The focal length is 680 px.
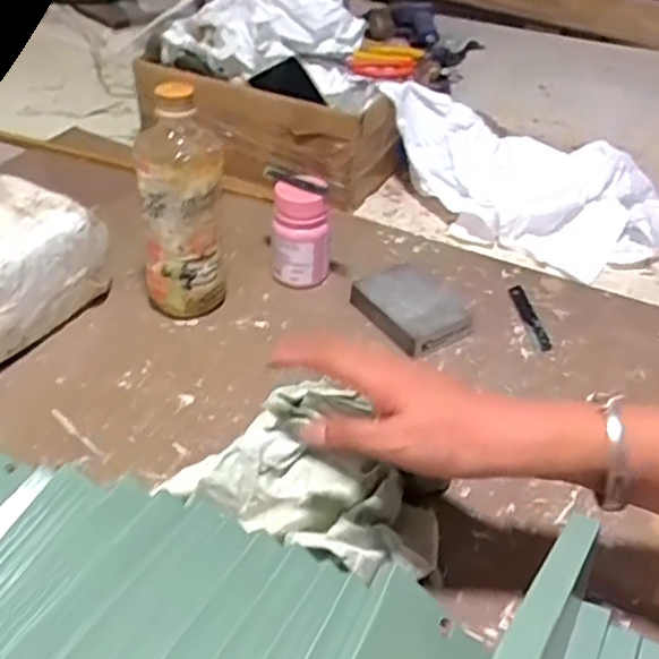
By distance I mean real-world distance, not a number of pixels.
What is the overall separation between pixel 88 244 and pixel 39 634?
0.369 meters

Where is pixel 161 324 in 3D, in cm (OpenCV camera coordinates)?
(-16.0, -0.5, 64.7)

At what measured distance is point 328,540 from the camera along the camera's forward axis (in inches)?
16.42

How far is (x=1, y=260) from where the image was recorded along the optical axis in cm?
53.9

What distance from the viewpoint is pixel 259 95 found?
81.2cm

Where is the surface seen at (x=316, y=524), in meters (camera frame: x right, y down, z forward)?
(-0.008, 0.125, 0.435)

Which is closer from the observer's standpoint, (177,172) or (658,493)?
(658,493)

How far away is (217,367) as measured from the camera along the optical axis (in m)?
0.605

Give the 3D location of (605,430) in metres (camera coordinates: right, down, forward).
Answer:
(0.147, 0.054, 0.362)

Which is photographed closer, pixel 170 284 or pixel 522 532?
pixel 522 532

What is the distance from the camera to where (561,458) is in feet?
1.183

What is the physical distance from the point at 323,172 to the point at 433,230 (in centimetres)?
15.2

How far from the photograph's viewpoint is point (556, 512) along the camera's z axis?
0.495 metres

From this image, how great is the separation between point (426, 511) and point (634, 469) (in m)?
0.161

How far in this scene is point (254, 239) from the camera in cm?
78.0

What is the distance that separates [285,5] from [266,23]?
3.5 centimetres

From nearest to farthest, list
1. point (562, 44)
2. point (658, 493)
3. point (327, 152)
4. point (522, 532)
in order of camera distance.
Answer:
point (658, 493) < point (522, 532) < point (327, 152) < point (562, 44)

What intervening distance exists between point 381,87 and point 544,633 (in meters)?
0.730

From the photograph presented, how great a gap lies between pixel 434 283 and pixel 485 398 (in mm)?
343

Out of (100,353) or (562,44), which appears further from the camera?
(562,44)

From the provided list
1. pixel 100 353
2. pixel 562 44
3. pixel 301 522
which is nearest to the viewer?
pixel 301 522

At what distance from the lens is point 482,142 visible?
835 millimetres

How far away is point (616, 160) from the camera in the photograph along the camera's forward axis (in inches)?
32.02
